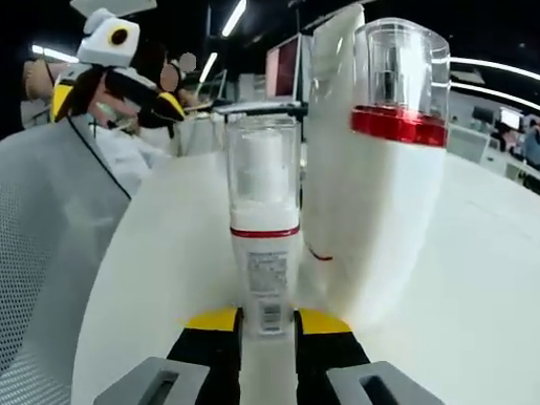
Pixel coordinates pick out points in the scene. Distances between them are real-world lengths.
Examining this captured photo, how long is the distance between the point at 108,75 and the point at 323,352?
34.4cm

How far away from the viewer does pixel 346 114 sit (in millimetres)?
98

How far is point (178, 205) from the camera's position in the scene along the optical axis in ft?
0.97

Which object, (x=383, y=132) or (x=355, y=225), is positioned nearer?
(x=383, y=132)

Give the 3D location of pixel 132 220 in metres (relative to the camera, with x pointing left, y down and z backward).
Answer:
(0.184, 0.024, -0.255)

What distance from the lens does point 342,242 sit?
0.11 m

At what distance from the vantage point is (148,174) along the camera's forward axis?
1.453ft

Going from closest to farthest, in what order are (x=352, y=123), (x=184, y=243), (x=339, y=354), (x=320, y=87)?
1. (x=339, y=354)
2. (x=352, y=123)
3. (x=320, y=87)
4. (x=184, y=243)

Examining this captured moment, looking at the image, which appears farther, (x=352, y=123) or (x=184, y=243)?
(x=184, y=243)

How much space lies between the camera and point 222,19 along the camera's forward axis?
9.618ft

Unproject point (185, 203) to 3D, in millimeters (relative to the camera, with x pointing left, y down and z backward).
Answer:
(122, 0, -303)

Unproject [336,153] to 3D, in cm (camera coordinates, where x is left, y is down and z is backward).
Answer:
(-3.4, -2.5, -10.9)

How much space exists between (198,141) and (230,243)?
175.3 centimetres

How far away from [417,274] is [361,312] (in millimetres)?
101

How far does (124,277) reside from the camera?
161 mm

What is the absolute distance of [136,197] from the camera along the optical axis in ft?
1.06

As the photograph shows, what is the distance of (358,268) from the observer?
0.309 ft

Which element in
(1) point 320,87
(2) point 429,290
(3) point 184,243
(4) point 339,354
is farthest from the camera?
(3) point 184,243

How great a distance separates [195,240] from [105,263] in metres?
0.10

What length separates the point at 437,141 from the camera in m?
0.06

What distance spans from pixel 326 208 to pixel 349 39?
0.10 metres

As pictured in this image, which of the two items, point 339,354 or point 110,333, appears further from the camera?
point 110,333

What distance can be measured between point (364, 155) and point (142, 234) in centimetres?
24.4
